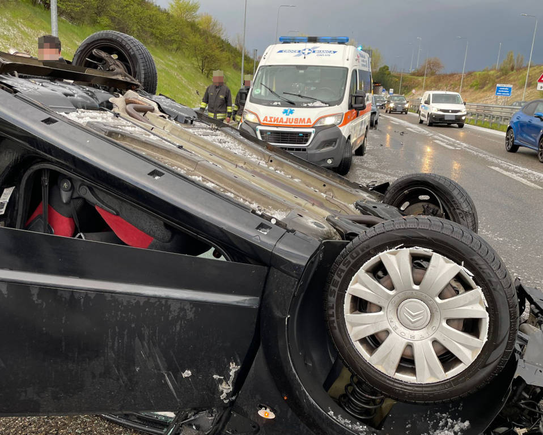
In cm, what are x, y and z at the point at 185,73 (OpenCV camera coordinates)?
(-701, -1170, 4047)

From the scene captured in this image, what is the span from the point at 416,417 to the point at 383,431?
0.14 meters

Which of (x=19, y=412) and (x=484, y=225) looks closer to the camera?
(x=19, y=412)

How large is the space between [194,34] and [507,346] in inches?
1913

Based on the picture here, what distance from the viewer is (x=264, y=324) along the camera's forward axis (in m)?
1.76

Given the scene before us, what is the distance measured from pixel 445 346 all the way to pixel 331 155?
7.70 meters

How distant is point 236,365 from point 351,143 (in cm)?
886

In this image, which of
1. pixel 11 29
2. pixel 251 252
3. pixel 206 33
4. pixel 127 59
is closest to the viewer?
pixel 251 252

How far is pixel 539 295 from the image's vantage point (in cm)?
239

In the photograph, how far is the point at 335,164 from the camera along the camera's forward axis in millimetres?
9266

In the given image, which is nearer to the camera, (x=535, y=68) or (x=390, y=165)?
(x=390, y=165)

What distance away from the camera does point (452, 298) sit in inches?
67.5

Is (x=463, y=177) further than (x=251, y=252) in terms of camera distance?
Yes

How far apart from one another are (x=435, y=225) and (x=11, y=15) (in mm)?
27557

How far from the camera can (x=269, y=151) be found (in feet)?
12.2

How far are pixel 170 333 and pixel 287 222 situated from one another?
0.60 m

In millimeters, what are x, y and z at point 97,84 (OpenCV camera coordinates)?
(-1225, -941, 3518)

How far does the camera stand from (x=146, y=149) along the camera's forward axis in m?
2.44

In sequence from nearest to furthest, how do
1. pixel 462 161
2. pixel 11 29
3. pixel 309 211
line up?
pixel 309 211
pixel 462 161
pixel 11 29

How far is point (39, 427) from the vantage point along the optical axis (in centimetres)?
227

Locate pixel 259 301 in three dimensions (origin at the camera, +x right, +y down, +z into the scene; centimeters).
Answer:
(-4, 30, 176)

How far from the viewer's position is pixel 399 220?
5.98 ft

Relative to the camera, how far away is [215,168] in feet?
7.70
